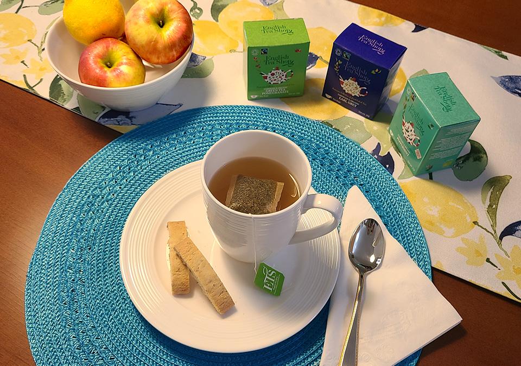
In terms of distance to the camera, between the blue tea box at (x=362, y=70) and the white saucer plate at (x=235, y=275) the larger belongs to the blue tea box.
As for pixel (x=107, y=285) and pixel (x=85, y=135), the farther away is pixel (x=85, y=135).
Of the blue woven placemat at (x=104, y=206) and the white mug at (x=267, y=225), nearest the camera position is the white mug.
The camera depth at the teal tea box at (x=431, y=123) is 26 in.
The white paper napkin at (x=383, y=300) has a depth from the camera of 24 in.
Measured from the camera, pixel (x=116, y=88) is 27 in away.
Seen from the camera, pixel (x=142, y=172) lies at a depth of 27 in.
